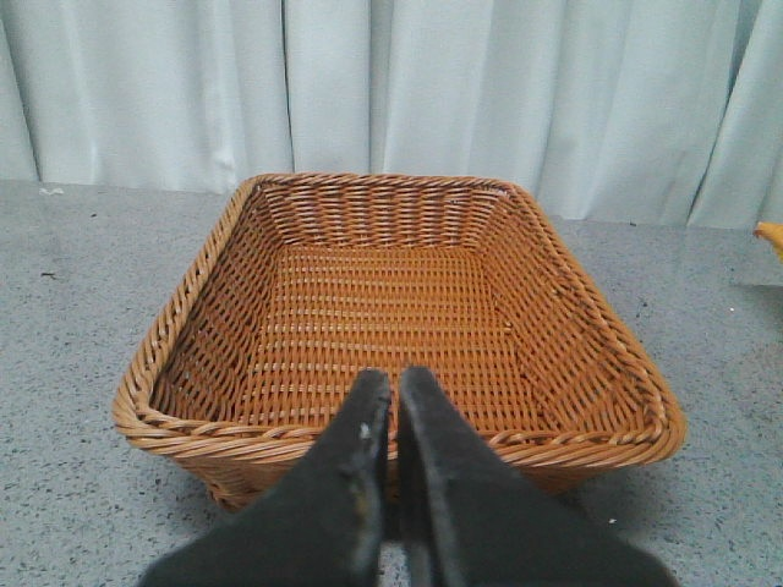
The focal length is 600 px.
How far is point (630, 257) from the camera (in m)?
0.576
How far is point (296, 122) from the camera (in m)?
0.618
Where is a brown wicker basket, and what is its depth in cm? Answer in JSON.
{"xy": [324, 278], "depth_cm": 47.0}
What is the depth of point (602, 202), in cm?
64.7
